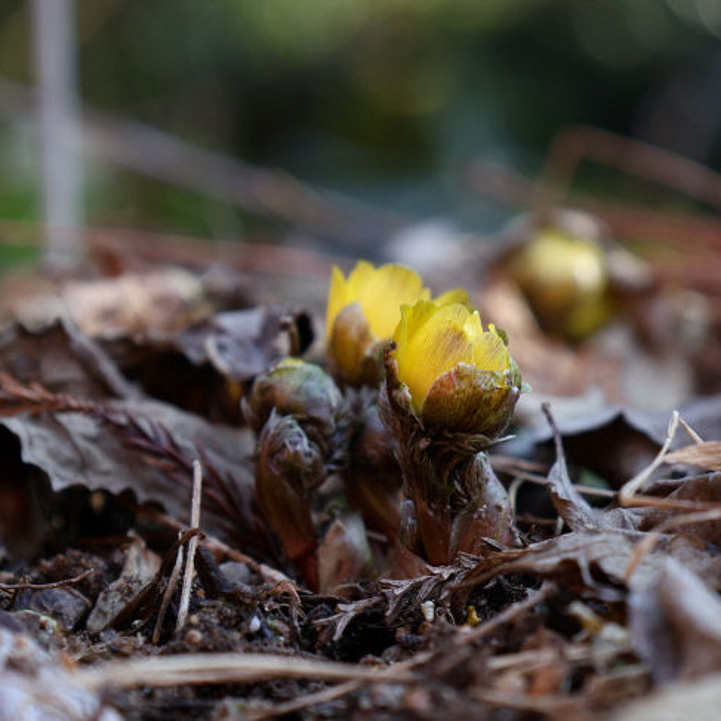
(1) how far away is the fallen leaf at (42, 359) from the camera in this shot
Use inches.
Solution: 15.6 inches
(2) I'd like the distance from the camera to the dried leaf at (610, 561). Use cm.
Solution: 28.4 centimeters
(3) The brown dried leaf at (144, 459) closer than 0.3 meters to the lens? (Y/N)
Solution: N
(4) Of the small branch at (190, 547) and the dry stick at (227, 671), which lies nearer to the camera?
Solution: the dry stick
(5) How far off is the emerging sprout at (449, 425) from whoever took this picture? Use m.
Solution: 0.295 meters
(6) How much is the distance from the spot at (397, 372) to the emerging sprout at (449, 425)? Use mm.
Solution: 15 millimeters
